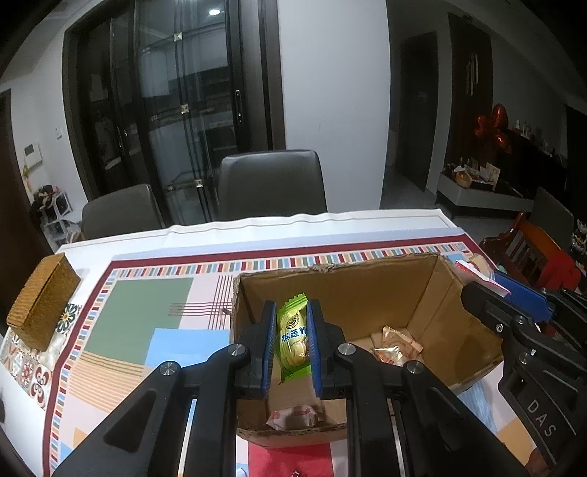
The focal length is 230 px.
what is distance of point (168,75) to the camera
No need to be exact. Estimated at 897 mm.
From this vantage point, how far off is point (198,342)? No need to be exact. Estimated at 310 mm.
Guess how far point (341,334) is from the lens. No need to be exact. The depth is 91 mm.
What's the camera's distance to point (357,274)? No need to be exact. Roughly 225 mm from the viewpoint.
